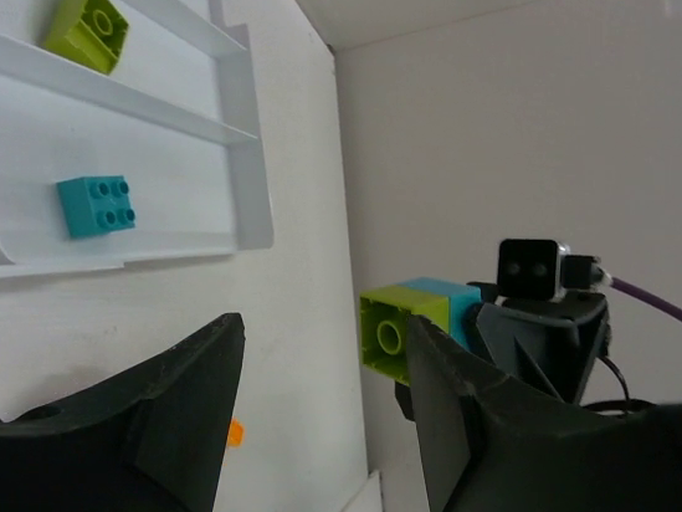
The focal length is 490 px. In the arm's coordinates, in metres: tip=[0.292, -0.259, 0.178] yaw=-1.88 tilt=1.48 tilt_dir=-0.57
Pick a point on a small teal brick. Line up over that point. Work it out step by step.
Small teal brick: at (96, 205)
Where the gripper would land: left of the picture
Gap right in the picture ≈ 0.034 m
Gap up in the picture ≈ 0.094 m
Picture right, in the arm's axes = (cos(yaw), sin(yaw)) = (cos(-1.88), sin(-1.88)) = (-0.304, -0.953)
Picture up, in the arm's axes = (-sin(yaw), cos(yaw)) = (0.953, -0.304)
Move = gap right * picture right + gap up * picture up = 0.034 * (-0.304, -0.953) + 0.094 * (0.953, -0.304) = (0.079, -0.061) m
Goal = tip + move = (0.292, -0.259) + (0.079, -0.061) = (0.371, -0.320) m
Length of the move = sqrt(0.079^2 + (-0.061)^2) = 0.100 m
Lined up before the move (within 0.02 m)? 0.100 >= 0.02, so no
